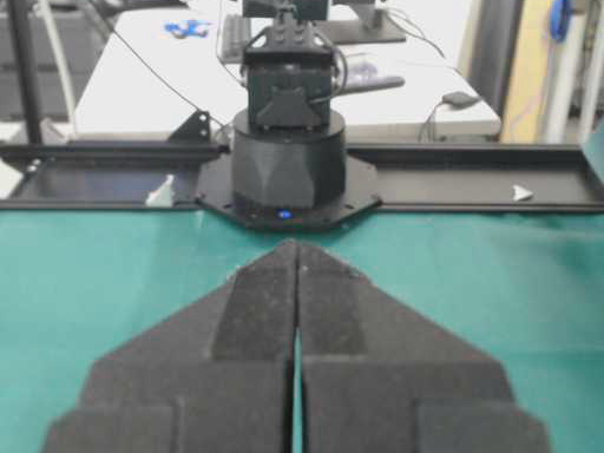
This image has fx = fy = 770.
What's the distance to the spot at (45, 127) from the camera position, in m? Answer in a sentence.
Measured from the camera, the spot at (45, 127) is 1.019 metres away.

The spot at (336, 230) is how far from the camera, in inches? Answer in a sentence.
The spot at (336, 230) appears at a camera distance of 31.6 inches.

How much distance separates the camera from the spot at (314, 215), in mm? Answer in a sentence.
Seen from the camera, the spot at (314, 215) lies at a depth of 797 millimetres.

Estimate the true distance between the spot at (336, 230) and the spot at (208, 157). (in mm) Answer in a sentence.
The direct distance between the spot at (336, 230) and the spot at (208, 157) works out to 229 millimetres.

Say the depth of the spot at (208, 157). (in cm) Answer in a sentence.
Looking through the camera, the spot at (208, 157) is about 94.9 centimetres away.

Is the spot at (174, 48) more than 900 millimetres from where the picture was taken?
yes

